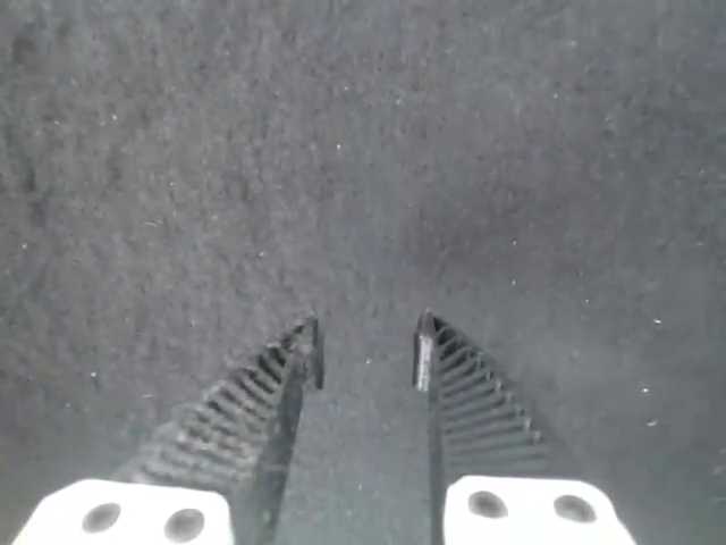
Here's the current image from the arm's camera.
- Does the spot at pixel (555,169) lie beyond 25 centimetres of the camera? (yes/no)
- No.
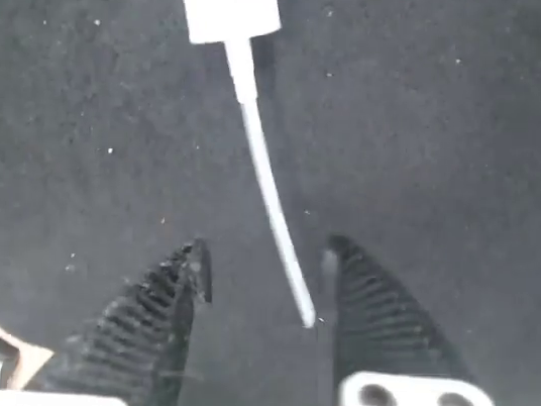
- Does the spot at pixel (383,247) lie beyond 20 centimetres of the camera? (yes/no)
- No.
